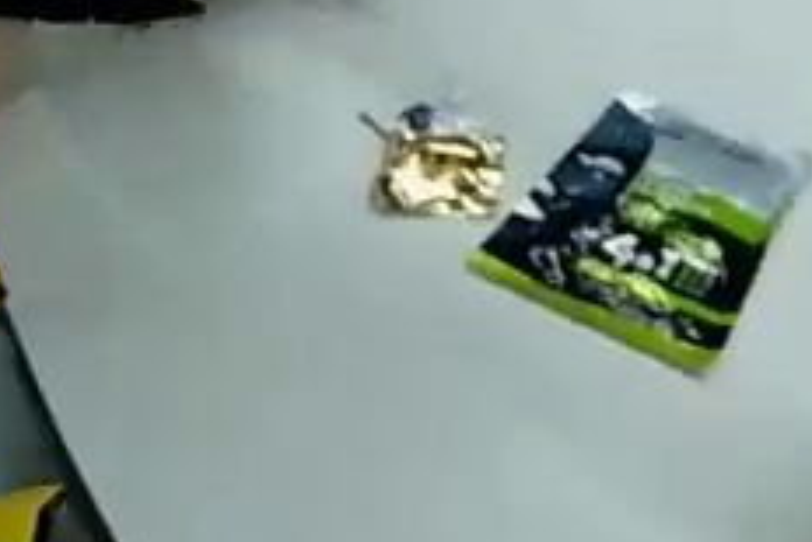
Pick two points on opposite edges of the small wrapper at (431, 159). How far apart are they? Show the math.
Physical size ≈ 6.7 cm
Edges: (378, 157), (503, 163)
Apparent size = √((503 - 378)² + (163 - 157)²) = 125 px
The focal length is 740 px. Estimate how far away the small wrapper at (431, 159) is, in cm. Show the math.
Depth = focal length × physical size / apparent size = 740 × 6.7 / 125 = 39.7 cm
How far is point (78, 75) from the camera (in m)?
0.49
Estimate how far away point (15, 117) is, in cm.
45.4
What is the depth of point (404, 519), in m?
0.24
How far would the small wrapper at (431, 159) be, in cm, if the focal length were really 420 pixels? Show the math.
Depth = focal length × physical size / apparent size = 420 × 6.7 / 125 = 22.5 cm
